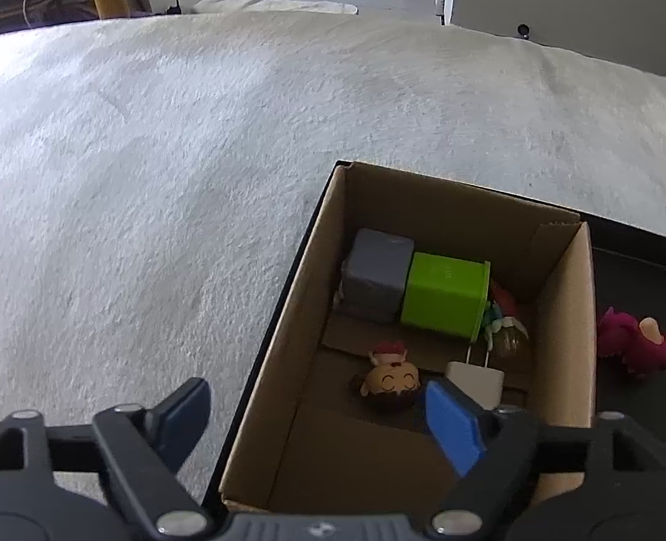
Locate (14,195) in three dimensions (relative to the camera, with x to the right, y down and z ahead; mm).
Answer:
(-333, -80, 406)

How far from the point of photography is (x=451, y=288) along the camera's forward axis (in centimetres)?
26.4

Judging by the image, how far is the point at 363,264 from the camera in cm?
27.9

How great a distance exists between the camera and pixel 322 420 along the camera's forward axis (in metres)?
0.265

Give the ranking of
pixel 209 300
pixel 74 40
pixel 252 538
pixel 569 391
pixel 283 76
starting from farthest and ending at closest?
pixel 74 40 > pixel 283 76 > pixel 209 300 > pixel 569 391 > pixel 252 538

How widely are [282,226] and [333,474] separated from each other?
19.6cm

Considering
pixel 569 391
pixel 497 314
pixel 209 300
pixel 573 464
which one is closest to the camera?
pixel 573 464

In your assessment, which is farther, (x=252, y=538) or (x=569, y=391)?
(x=569, y=391)

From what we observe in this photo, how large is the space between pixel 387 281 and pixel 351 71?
0.352 metres

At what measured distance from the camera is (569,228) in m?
0.249

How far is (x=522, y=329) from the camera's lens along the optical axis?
277mm

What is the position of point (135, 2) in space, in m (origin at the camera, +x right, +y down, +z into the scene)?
(-0.721, -0.992, 1.423)

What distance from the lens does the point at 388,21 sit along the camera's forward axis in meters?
0.609

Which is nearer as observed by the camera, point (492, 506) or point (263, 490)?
point (492, 506)

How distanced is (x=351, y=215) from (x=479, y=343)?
11.3 cm

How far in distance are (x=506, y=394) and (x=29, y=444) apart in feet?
0.878

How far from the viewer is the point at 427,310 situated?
0.889 feet

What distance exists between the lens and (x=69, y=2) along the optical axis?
108.4cm

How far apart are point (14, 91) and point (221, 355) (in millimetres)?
569

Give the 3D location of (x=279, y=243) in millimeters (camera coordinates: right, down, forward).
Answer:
(-41, -20, 356)

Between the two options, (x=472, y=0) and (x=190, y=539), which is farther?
(x=472, y=0)

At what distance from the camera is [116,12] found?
88.0 cm

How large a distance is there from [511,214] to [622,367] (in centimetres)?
15.2
